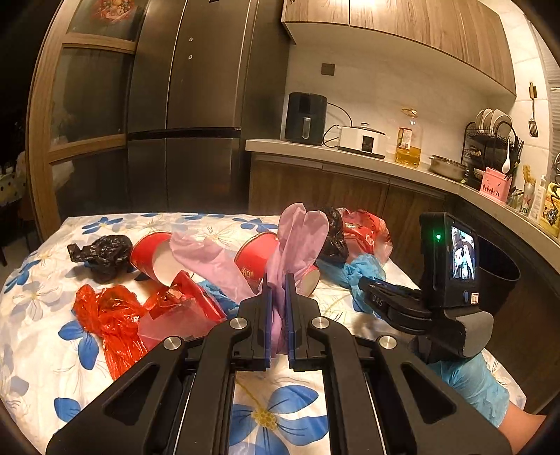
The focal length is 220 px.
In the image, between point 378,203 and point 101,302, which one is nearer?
point 101,302

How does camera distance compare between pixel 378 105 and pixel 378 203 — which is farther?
pixel 378 105

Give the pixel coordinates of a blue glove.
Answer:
(473, 382)

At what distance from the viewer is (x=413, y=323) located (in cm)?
13.0

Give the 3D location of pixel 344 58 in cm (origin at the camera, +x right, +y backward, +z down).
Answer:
(43.5, -104.9, -111.9)

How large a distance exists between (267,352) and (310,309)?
3.1 centimetres

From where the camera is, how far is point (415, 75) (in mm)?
945

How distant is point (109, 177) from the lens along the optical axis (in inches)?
38.31

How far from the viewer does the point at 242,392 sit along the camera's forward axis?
0.140 meters

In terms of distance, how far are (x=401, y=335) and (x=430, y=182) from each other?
2.626 feet

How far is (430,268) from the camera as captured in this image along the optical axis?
0.137 meters

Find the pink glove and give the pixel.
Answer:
[298, 242]

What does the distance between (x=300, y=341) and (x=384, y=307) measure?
0.401ft

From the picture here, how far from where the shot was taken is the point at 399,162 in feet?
3.459

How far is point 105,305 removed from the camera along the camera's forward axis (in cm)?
13.0

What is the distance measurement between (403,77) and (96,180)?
198.9 cm

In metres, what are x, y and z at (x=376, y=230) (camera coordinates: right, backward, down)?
(0.171, -0.352, 0.003)

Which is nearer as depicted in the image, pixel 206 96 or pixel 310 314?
pixel 310 314

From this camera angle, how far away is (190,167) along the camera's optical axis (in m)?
0.870
